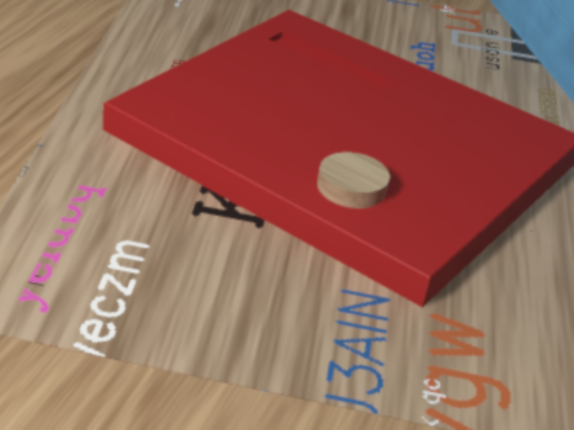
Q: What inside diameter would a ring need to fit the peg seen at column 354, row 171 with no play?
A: roughly 2.7 cm
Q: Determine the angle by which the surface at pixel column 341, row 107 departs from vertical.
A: roughly 90°
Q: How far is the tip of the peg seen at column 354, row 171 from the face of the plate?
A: roughly 0.7 cm
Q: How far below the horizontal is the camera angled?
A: roughly 36°
